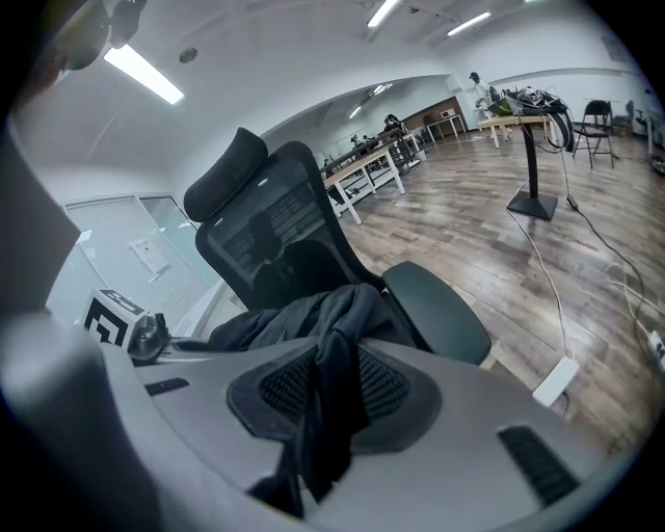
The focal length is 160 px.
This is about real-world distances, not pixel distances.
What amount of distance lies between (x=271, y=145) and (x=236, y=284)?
4086 millimetres

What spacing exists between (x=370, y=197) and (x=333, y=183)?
46.73 inches

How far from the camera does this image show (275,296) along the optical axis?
50.0 cm

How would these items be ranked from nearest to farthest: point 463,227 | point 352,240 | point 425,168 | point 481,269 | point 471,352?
point 471,352 < point 481,269 < point 463,227 < point 352,240 < point 425,168

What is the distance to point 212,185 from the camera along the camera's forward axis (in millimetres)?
387

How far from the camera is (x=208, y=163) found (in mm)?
2002

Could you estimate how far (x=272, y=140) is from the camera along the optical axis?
305.0 cm

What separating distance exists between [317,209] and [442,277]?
911mm

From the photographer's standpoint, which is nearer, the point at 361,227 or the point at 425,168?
the point at 361,227

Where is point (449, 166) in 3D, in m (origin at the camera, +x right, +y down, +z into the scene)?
(1.934, -1.630, 2.078)

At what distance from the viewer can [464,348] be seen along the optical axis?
0.140 m

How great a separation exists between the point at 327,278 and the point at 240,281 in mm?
299

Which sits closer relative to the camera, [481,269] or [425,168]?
[481,269]

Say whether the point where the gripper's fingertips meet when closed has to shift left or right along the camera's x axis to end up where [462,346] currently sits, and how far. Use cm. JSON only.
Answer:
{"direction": "right", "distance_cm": 15.9}

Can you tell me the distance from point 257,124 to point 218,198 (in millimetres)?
2888

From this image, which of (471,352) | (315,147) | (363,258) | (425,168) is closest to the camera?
(471,352)

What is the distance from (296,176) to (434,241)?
1209 millimetres

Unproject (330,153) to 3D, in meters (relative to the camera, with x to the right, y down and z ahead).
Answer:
(-0.142, -2.948, 3.732)

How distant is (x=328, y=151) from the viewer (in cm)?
369.4

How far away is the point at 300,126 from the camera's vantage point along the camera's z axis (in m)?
3.097

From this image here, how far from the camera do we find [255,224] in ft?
1.433

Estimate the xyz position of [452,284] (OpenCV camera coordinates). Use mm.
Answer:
(709, 135, 820)

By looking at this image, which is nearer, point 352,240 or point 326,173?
point 352,240

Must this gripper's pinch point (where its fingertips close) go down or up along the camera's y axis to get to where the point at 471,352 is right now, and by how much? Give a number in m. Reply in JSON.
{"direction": "down", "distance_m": 0.052}

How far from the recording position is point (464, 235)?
3.320 ft

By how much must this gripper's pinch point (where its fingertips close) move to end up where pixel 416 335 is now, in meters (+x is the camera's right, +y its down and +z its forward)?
(0.121, 0.051, 0.091)

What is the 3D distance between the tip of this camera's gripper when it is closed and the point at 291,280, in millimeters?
403
